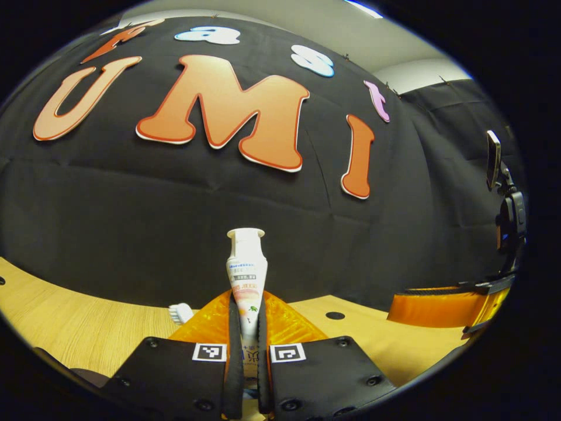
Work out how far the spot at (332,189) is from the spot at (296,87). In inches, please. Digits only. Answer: 14.3
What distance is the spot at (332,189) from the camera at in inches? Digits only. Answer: 20.6
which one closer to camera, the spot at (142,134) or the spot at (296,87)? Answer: spot at (142,134)
